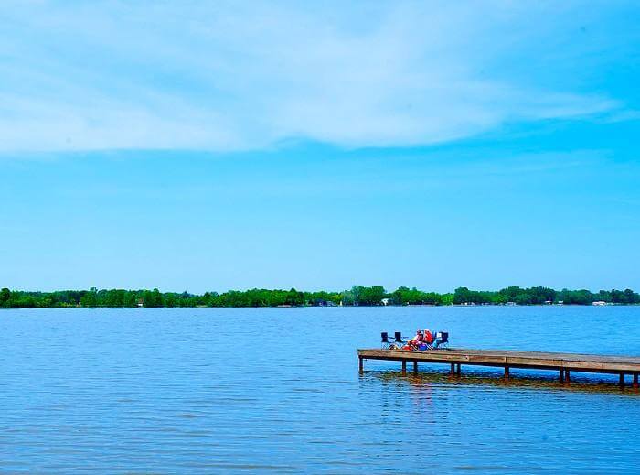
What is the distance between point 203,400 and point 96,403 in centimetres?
472

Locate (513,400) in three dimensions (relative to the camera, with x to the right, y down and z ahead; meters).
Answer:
(8.82, 7.42, 32.44)

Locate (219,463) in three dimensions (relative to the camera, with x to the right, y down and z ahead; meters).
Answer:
(-2.90, 6.54, 20.59)

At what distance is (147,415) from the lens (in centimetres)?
2830

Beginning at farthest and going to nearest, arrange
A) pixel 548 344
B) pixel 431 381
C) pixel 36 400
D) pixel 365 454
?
pixel 548 344 → pixel 431 381 → pixel 36 400 → pixel 365 454

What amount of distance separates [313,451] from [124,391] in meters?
17.0

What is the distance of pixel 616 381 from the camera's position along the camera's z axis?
39375 mm

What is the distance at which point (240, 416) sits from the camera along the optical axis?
27969 mm

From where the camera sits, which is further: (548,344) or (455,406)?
(548,344)

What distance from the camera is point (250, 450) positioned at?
72.4ft

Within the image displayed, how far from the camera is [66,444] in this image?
23.1 m

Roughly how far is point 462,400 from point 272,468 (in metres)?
14.8

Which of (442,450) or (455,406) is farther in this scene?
(455,406)

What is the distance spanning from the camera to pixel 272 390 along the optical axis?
118ft

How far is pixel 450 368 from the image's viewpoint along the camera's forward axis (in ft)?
149

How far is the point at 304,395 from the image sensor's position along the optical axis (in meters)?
34.1

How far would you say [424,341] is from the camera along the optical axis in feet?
143

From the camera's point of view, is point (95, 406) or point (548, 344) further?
point (548, 344)

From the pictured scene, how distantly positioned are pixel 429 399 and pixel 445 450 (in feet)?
35.4

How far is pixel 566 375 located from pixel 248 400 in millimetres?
17285

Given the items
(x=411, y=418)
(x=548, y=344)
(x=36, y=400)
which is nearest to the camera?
(x=411, y=418)

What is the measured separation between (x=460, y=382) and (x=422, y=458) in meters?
18.9

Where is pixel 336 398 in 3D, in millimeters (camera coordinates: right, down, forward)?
(747, 7508, 33188)
